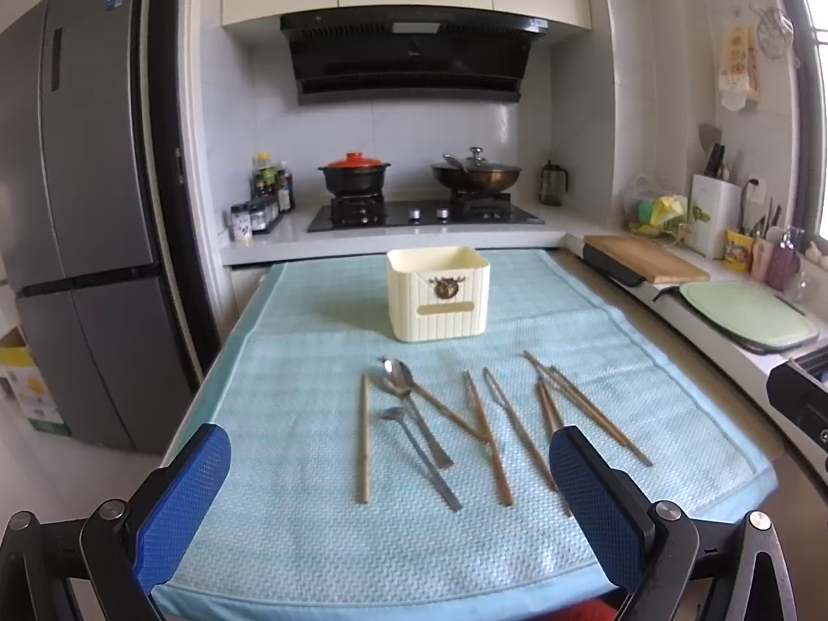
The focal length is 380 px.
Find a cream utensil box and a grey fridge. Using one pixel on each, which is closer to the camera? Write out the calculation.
Cream utensil box: pixel (437, 288), depth ~ 59.9 cm
Grey fridge: pixel (69, 193), depth ~ 83.4 cm
Depths: 59.9 < 83.4
Answer: cream utensil box
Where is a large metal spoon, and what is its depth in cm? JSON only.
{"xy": [395, 413], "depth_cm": 47.6}
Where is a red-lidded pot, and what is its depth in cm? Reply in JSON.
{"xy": [358, 173], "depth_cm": 117.7}
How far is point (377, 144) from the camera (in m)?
1.446
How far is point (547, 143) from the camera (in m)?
1.457
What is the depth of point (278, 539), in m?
0.315
